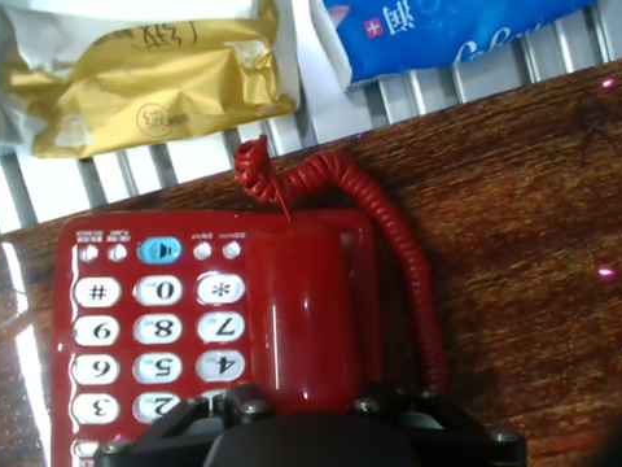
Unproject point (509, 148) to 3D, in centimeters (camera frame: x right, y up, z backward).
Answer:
(10.6, 4.5, -31.0)

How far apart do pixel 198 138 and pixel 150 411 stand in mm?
136

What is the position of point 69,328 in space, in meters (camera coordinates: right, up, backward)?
(-0.120, -0.047, -0.295)

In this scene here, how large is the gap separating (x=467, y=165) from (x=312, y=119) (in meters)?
0.086

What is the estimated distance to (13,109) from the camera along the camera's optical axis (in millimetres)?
280

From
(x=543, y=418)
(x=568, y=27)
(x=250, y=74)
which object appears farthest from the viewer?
(x=543, y=418)

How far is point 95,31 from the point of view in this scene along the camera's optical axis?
26.7cm

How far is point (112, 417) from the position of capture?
287mm

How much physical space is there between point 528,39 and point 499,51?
16 mm

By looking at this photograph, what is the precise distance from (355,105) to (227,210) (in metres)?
0.088

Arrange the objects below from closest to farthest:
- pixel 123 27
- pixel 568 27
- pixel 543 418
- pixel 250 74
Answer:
pixel 123 27, pixel 250 74, pixel 568 27, pixel 543 418

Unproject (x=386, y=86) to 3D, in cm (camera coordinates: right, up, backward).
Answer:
(4.1, 7.9, -31.2)

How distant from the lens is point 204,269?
0.294 metres

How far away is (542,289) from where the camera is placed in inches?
12.47

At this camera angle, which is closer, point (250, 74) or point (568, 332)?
point (250, 74)

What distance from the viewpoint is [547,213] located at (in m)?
0.312

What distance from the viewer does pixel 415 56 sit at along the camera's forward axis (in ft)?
0.903

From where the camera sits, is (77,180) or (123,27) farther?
(77,180)

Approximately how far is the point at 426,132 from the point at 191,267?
142mm

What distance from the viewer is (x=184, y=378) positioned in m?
0.288

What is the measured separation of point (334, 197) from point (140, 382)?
13.5cm

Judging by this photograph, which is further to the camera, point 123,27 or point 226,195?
point 226,195

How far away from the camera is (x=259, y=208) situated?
320mm
